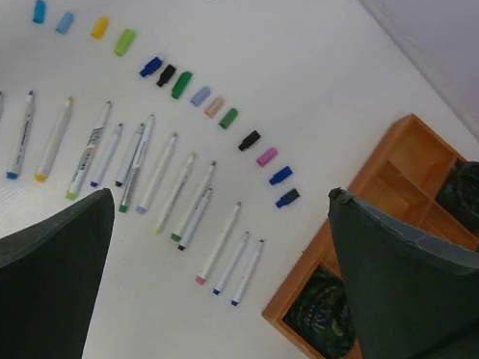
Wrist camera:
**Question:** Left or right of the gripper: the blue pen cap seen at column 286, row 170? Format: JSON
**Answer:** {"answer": "right"}

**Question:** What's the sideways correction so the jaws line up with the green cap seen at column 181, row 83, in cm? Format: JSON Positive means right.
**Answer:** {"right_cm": -5.6}

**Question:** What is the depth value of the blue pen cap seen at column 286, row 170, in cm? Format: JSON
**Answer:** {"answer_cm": 50.7}

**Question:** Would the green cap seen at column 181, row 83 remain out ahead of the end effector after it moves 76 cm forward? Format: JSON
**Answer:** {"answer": false}

